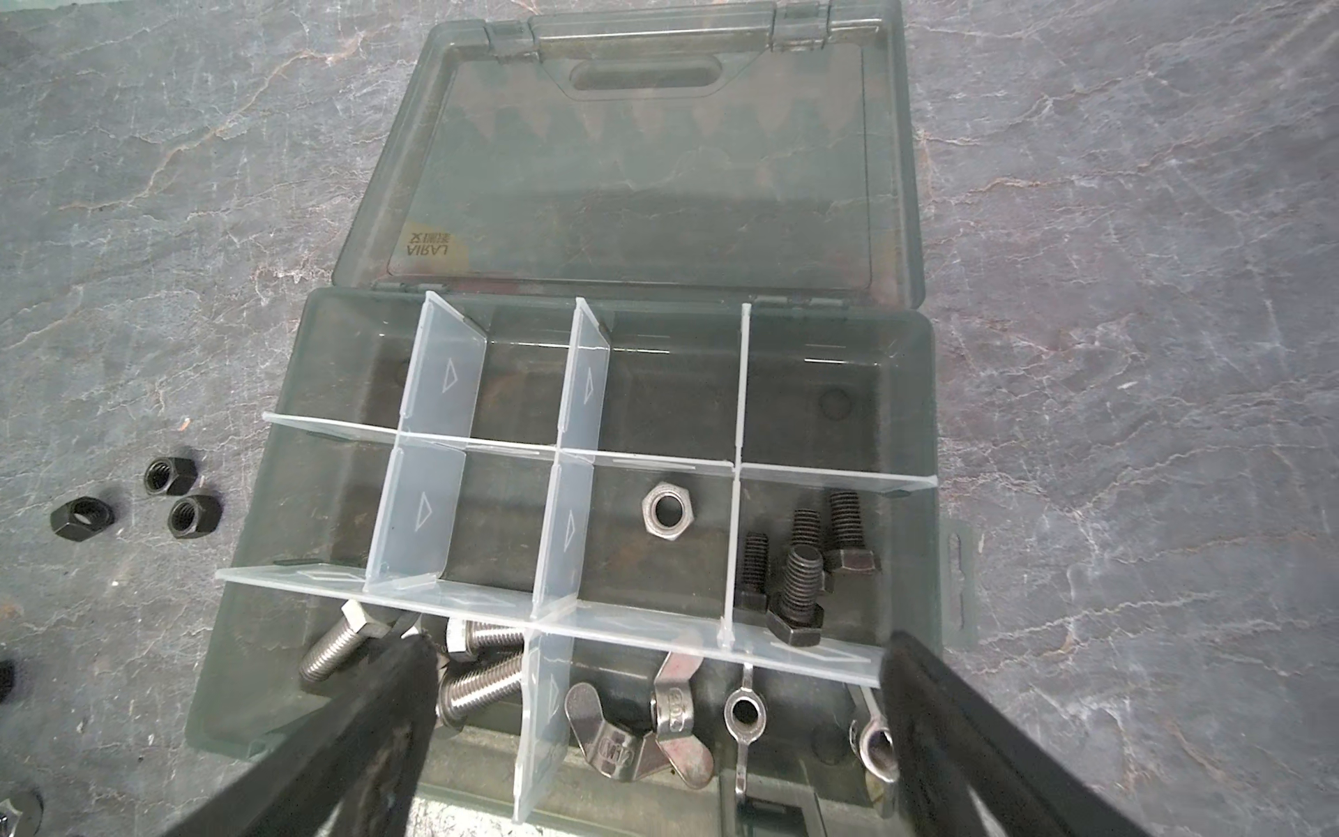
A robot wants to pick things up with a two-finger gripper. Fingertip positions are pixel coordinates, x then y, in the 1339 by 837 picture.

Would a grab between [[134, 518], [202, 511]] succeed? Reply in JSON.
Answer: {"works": false, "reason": "finger_hits_object"}

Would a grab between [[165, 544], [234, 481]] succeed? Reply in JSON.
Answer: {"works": true}

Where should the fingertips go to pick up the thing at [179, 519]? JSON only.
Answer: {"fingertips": [[174, 581], [225, 454]]}

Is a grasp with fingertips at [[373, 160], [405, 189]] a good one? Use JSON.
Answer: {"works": true}

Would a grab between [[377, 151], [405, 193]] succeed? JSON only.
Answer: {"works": true}

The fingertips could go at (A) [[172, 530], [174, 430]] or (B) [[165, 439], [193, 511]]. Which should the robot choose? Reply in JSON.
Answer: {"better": "A", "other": "blocked"}

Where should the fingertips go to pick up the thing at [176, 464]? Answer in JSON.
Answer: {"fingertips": [[166, 514], [188, 439]]}

